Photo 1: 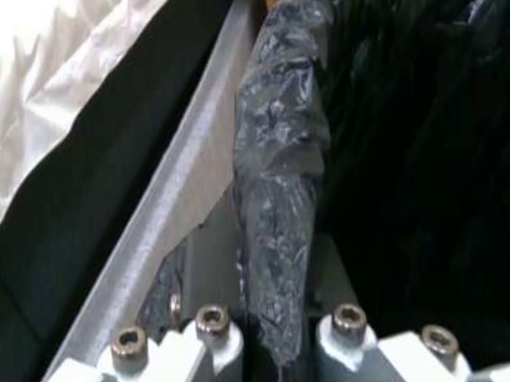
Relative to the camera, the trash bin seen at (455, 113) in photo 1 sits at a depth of 183 mm.
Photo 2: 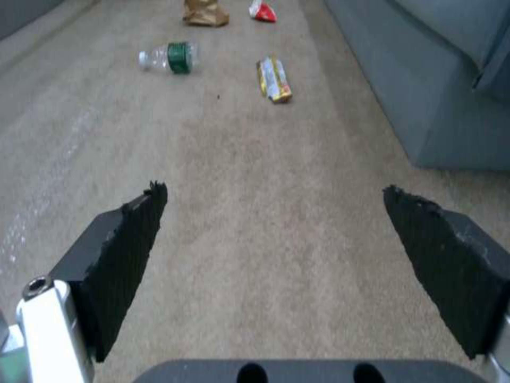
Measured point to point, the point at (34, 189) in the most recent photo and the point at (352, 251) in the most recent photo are 574 mm apart.
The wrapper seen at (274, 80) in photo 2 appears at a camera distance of 704 mm.
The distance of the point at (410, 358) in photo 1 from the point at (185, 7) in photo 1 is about 694 mm.
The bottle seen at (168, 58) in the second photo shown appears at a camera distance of 736 mm.
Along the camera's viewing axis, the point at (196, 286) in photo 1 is 100 mm out.
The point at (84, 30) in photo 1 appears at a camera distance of 406 mm.
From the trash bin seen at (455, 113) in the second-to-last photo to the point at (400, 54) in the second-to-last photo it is 38 mm.
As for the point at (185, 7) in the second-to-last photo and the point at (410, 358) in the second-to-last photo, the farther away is the point at (185, 7) in the second-to-last photo.
